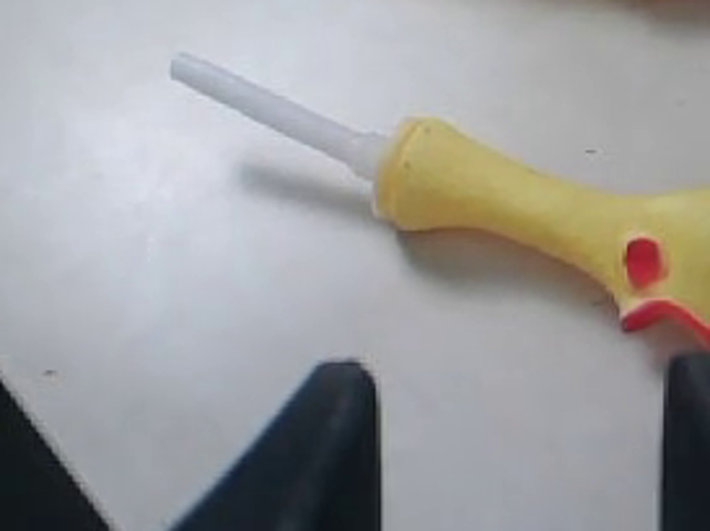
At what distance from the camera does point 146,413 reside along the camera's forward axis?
455 mm

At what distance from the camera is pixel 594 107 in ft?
1.554

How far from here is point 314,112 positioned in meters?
0.507

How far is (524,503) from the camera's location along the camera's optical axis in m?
0.402

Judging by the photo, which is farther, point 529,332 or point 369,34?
point 369,34

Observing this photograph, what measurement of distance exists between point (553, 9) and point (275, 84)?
0.383 feet

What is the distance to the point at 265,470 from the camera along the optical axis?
0.321ft

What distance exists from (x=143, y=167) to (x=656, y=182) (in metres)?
0.200

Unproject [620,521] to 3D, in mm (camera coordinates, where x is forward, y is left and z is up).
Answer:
(391, -80, -77)

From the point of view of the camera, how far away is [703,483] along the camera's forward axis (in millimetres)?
98

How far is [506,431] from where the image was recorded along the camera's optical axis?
416 millimetres

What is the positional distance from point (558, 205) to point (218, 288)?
13.0cm

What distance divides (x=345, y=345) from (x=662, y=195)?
12.0 cm

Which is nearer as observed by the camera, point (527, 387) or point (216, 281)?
point (527, 387)

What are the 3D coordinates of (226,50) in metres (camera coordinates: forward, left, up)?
(0.537, 0.054, 0.090)

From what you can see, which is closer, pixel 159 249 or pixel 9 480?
pixel 159 249

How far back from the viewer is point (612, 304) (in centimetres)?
42.9

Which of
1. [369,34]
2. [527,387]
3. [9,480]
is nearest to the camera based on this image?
[527,387]

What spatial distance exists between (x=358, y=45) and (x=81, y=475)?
0.637 feet

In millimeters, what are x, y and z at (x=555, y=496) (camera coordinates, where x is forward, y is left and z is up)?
(401, -62, -71)

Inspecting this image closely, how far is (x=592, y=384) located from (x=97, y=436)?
0.549ft

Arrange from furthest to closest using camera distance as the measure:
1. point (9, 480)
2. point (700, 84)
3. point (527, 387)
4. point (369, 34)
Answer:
1. point (9, 480)
2. point (369, 34)
3. point (700, 84)
4. point (527, 387)

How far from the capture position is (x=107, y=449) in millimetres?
452
